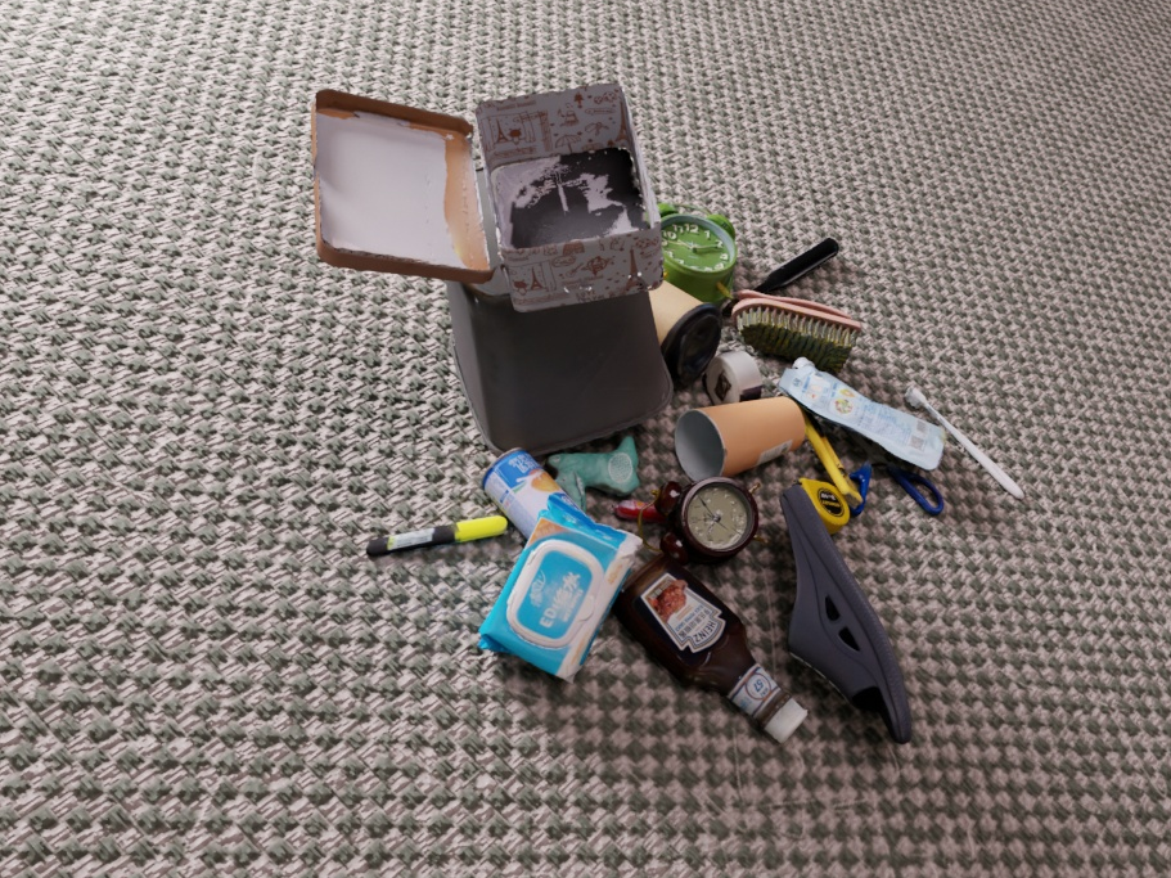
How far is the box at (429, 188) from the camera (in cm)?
94.6
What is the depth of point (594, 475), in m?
1.117
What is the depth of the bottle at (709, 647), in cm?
103.9
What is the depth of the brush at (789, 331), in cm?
134.4
